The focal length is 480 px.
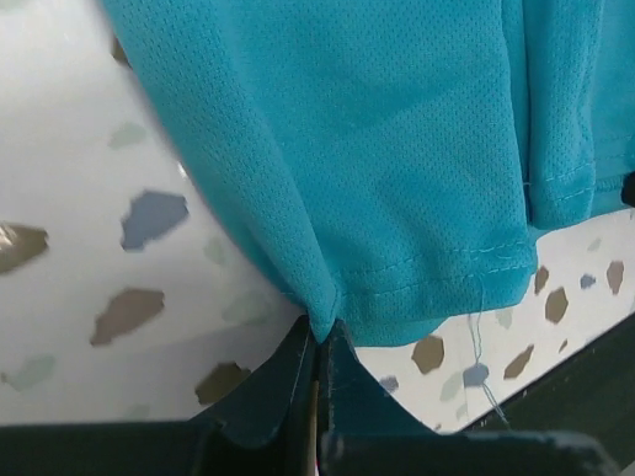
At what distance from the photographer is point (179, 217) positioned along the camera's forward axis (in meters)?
0.124

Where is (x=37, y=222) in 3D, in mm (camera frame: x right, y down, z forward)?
(-63, -4, 111)

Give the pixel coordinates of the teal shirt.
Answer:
(377, 111)

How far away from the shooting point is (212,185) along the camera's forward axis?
121 millimetres

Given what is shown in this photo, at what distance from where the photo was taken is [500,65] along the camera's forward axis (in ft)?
0.439

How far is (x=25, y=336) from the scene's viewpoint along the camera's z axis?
117 millimetres

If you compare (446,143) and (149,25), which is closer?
(149,25)

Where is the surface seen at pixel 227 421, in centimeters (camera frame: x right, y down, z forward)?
(-1.4, 2.8, 7.3)

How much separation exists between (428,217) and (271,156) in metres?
0.052

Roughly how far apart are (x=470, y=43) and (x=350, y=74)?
0.115 ft

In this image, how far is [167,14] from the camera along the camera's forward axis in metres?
0.104

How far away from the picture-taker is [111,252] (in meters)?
0.120

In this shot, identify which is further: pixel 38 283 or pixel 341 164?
pixel 341 164

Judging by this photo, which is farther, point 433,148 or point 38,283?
point 433,148

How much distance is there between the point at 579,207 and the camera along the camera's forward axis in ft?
0.514

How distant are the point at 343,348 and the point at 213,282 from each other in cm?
4.3

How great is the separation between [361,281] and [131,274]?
6.5 cm

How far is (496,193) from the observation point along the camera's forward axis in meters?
0.143
